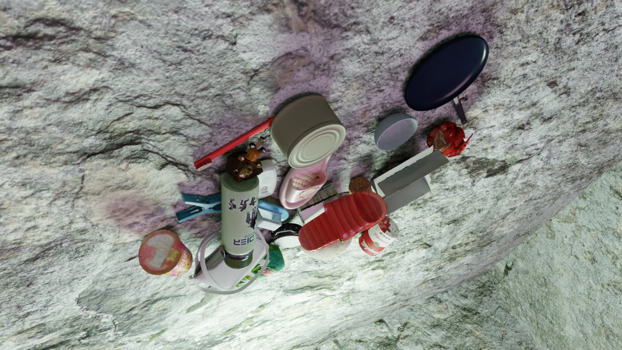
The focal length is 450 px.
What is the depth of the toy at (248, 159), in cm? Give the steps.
Edges: (227, 173), (266, 150)
True span across the line of sight: about 8.6 cm
Span in pixels = sqrt((266 - 227)^2 + (173 - 150)^2) = 45 px
Depth = focal length * true span / span in pixels = 450 * 8.6 / 45 = 86.0 cm
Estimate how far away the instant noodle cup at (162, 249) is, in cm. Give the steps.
Edges: (137, 255), (192, 255)
True span across the line of sight: about 12.1 cm
Span in pixels = 192 - 137 = 55 px
Depth = focal length * true span / span in pixels = 450 * 12.1 / 55 = 99.0 cm
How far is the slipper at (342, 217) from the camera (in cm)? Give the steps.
Edges: (298, 239), (385, 202)
True span across the line of sight: about 23.0 cm
Span in pixels = sqrt((385 - 298)^2 + (239 - 202)^2) = 95 px
Depth = focal length * true span / span in pixels = 450 * 23.0 / 95 = 108.9 cm
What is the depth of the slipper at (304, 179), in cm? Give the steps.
Edges: (329, 156), (282, 206)
True span across the line of sight: about 15.5 cm
Span in pixels = sqrt((329 - 282)^2 + (206 - 156)^2) = 69 px
Depth = focal length * true span / span in pixels = 450 * 15.5 / 69 = 101.1 cm
